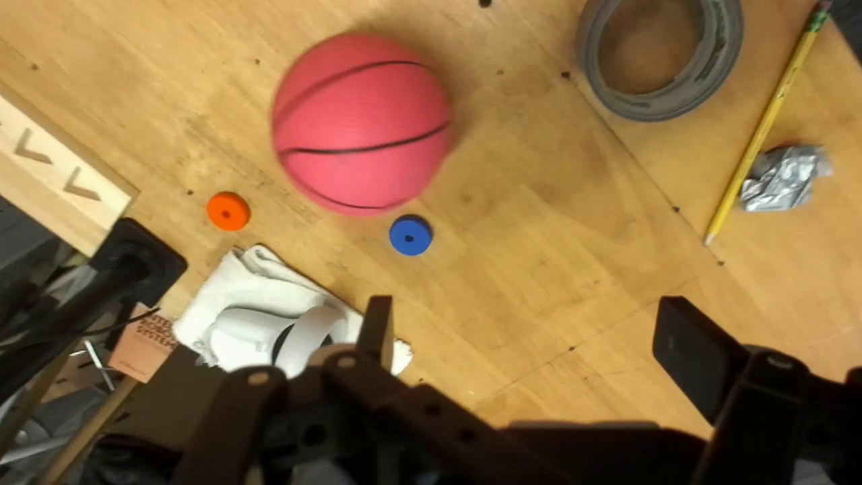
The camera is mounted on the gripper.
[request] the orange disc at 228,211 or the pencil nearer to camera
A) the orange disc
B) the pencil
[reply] B) the pencil
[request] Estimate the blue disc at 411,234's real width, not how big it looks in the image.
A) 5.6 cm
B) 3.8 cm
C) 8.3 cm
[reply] B) 3.8 cm
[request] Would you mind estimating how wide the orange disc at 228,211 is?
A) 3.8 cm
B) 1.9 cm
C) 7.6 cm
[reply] A) 3.8 cm
